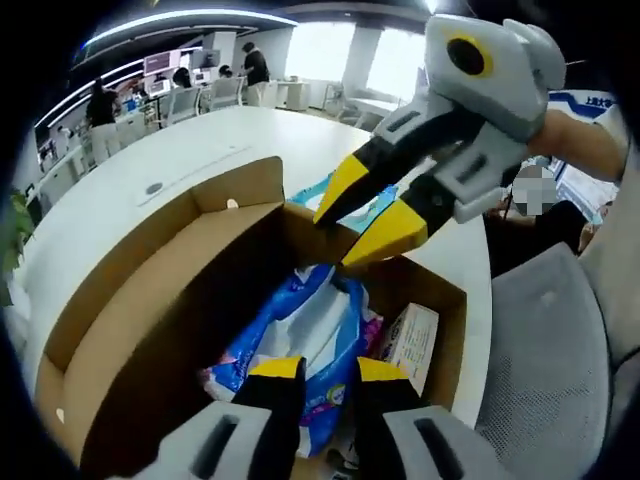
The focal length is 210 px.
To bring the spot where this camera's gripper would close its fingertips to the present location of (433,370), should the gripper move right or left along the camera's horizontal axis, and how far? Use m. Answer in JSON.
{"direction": "right", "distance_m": 0.071}

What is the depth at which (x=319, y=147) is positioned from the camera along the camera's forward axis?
46.7cm

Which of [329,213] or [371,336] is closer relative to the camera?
[329,213]

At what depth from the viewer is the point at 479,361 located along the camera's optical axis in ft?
0.597

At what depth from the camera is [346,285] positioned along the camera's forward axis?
0.156 metres

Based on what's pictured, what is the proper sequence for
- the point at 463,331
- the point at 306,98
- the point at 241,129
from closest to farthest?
the point at 463,331
the point at 241,129
the point at 306,98

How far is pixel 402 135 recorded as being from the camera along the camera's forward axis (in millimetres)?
104

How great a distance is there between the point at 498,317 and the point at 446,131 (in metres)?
0.278

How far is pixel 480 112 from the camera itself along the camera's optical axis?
77 mm

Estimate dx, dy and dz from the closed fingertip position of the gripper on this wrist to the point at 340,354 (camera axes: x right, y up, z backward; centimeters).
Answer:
(0.9, -0.6, 0.5)

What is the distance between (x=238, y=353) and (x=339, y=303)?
0.254 ft

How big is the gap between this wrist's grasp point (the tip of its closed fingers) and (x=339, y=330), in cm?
1.4

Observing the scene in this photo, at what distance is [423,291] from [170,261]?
7.73 inches

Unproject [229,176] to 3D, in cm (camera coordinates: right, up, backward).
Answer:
(-9.7, 8.2, -17.6)

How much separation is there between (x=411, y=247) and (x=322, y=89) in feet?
15.854

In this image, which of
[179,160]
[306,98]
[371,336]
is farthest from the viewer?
[306,98]

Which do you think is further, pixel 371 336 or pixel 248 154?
pixel 248 154

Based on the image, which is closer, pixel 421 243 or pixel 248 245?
pixel 421 243

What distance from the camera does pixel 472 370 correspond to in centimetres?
17.4

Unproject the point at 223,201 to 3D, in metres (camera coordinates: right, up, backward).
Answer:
(-0.111, 0.063, -0.195)

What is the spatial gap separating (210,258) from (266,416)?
0.092 metres

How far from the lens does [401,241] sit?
0.098m

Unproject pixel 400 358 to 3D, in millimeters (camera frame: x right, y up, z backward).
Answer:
(43, -60, -115)

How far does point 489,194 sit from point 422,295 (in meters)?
0.087

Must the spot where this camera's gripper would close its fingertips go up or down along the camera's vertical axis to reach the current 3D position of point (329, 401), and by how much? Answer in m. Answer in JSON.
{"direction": "down", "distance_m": 0.032}

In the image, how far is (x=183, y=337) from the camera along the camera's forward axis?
98mm

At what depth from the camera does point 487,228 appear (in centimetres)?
86.1
